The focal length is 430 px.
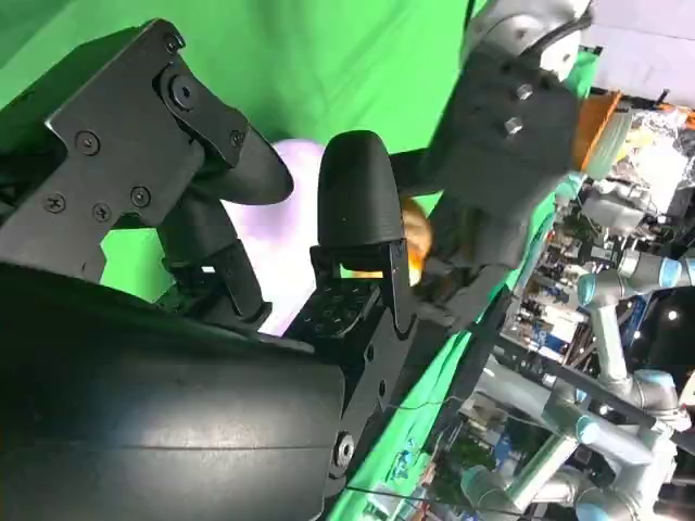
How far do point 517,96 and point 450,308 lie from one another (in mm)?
120

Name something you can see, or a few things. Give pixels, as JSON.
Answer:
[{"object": "plate", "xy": [294, 216]}, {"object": "held bread", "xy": [415, 233]}]

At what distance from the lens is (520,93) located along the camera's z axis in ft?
0.57

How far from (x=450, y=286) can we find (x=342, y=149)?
0.473ft

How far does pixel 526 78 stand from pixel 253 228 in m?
0.20

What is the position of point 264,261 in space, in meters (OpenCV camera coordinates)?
(-0.062, 0.002, 0.316)

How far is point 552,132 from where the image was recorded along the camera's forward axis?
17.2 cm

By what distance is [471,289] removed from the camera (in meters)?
0.23

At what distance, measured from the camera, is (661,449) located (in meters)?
0.95

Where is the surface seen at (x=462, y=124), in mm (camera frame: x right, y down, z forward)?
(48, -56, 175)

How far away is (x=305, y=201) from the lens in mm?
320

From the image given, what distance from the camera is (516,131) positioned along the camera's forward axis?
17.1 cm

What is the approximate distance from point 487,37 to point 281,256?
201 millimetres

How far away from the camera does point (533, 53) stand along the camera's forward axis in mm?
189

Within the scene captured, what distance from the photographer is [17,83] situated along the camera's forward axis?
17.3 cm
